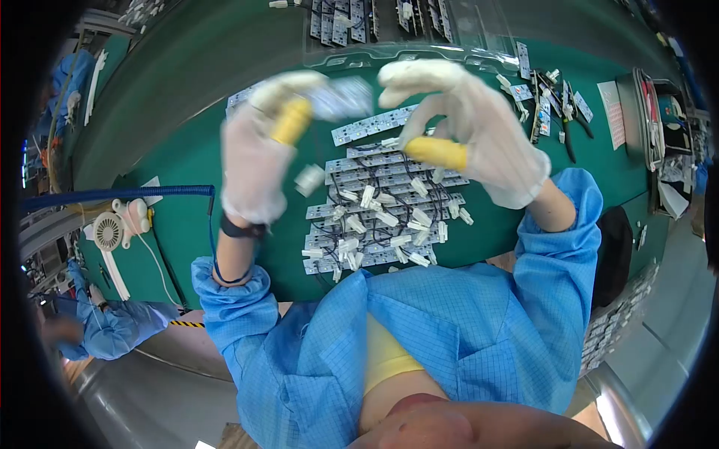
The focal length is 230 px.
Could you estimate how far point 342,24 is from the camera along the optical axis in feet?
0.766

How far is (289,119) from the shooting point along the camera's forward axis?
0.153 m

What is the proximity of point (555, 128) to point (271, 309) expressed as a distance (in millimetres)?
532

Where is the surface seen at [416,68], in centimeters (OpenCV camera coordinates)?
(2.9, -9.6, 12.3)

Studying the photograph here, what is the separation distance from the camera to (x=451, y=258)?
0.340 metres

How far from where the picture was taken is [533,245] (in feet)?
0.866

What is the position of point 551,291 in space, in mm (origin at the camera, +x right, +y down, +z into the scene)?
(219, 89, 205)

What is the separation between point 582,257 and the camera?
0.214 meters

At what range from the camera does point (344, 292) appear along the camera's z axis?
0.251 m

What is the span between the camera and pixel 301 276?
0.387m

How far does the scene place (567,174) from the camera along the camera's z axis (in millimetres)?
265

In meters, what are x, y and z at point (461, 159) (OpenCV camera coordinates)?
(0.062, -0.040, 0.146)

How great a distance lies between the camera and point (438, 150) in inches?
5.84
